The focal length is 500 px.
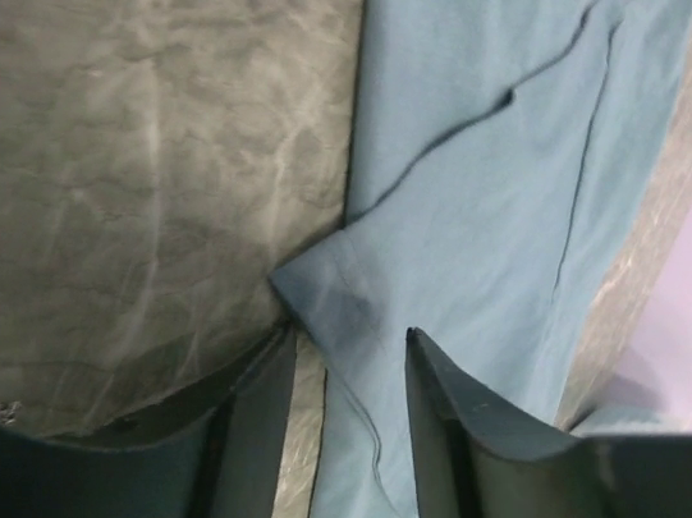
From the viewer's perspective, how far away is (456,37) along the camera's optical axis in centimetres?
15.3

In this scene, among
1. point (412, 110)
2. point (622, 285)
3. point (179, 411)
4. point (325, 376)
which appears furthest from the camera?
point (622, 285)

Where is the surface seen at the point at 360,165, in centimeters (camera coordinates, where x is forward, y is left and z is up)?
(14.8, -0.4, 2.7)

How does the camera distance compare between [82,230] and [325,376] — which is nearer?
[82,230]

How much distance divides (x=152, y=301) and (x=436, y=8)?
0.111m

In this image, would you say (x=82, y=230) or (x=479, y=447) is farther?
(x=82, y=230)

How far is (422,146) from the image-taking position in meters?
0.163

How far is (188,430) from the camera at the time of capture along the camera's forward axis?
72mm

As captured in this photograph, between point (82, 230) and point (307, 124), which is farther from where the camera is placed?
point (307, 124)

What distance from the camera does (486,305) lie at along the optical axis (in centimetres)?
23.9

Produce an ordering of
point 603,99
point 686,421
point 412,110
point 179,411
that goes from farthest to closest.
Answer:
point 686,421 → point 603,99 → point 412,110 → point 179,411

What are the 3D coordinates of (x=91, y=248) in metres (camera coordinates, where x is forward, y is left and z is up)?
(0.101, 0.050, 0.002)

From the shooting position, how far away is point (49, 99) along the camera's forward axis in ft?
0.286

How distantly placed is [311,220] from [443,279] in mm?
78

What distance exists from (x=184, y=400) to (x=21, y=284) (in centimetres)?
3.8

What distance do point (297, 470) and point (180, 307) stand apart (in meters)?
0.093

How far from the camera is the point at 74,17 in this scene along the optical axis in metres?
0.086

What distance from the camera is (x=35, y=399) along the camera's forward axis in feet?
0.339

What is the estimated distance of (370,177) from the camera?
0.148 meters

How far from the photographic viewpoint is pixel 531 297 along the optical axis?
0.274 meters

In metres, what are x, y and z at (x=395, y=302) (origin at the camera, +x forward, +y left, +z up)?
(0.182, -0.018, -0.016)

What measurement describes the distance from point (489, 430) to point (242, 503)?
4.7cm
